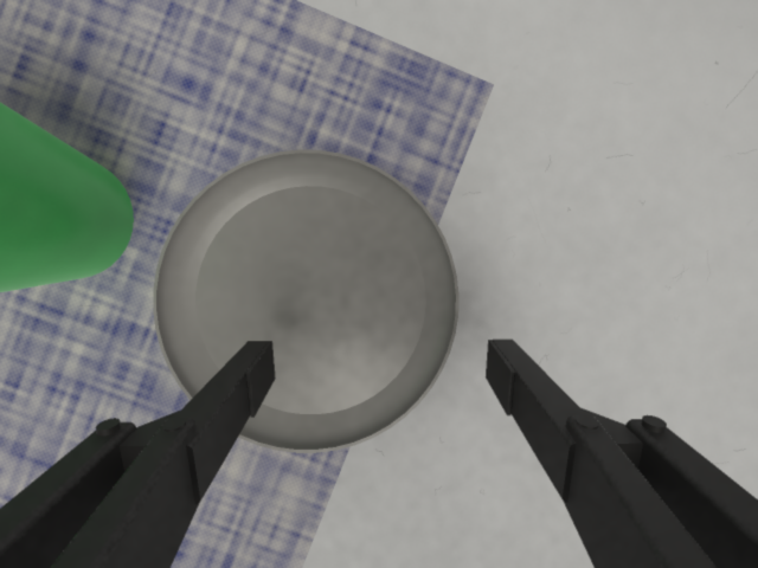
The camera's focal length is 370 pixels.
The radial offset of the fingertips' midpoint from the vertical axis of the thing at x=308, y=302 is 4 cm.
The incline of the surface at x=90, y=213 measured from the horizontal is 83°.
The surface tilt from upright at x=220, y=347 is 90°.
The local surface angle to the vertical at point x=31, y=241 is 7°.
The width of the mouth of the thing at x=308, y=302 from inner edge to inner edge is 14 cm.
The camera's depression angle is 88°.
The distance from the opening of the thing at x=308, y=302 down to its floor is 1 cm.
